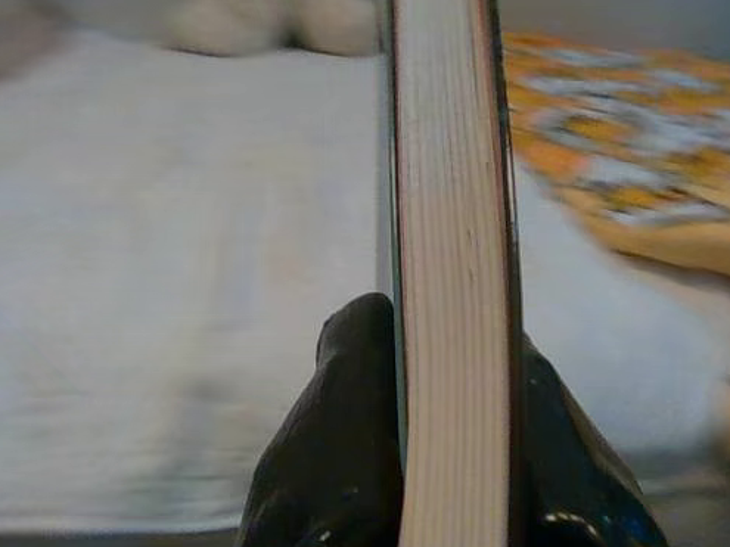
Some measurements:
Operator: Say the depth of the point at <658, 394>. [cm]
Robot: I'd say 44.6cm.
Operator: Between the point at <578, 361> and the point at <313, 186>, which is at greater depth?
Robot: The more distant is the point at <313, 186>.
Operator: what depth is the point at <140, 381> at
[cm]
Robot: It's 40.6cm away.
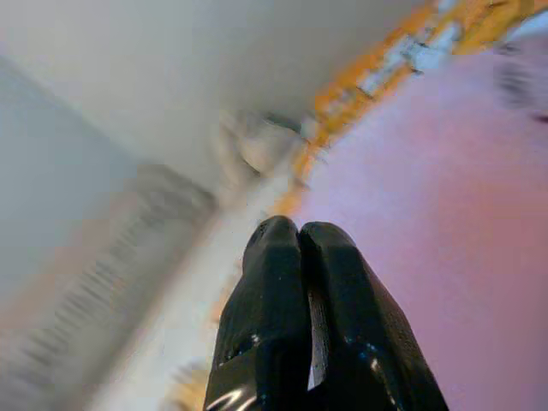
Operator: Say the depth of the point at <192, 390>. [cm]
Robot: I'd say 57.0cm.
Operator: Between the point at <408, 35> and the point at <386, 304>, which is at greater depth?
Robot: The more distant is the point at <408, 35>.
Operator: what depth is the point at <367, 278> at
[cm]
Robot: It's 6.8cm away.
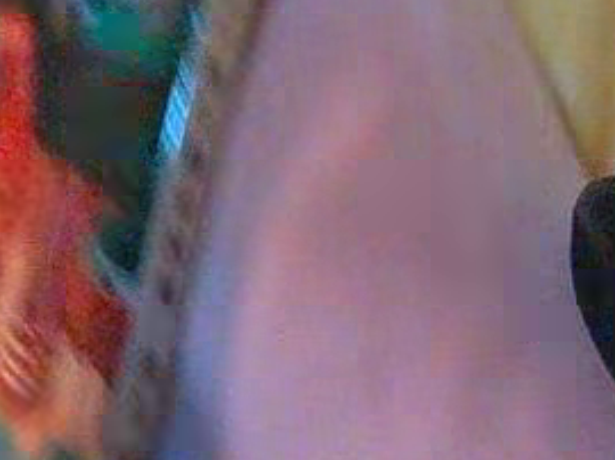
Operator: Say the depth of the point at <554, 26>. [cm]
Robot: I'd say 14.5cm.
Operator: what depth is the point at <317, 370> at
[cm]
Robot: It's 11.2cm away.
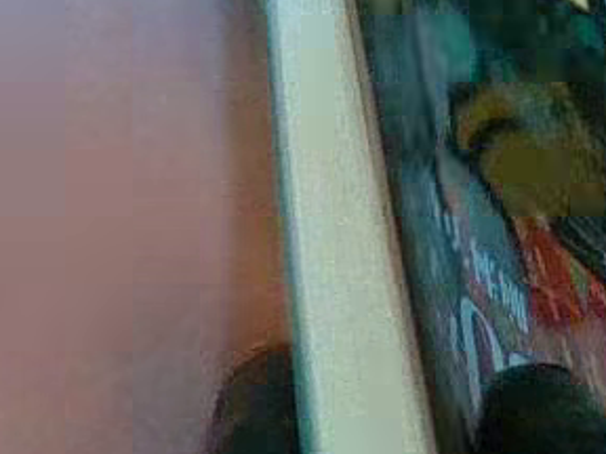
Operator: Say the depth of the point at <285, 188>. [cm]
Robot: I'd say 8.0cm.
Operator: what depth is the point at <571, 198> at
[cm]
Robot: It's 16.6cm away.
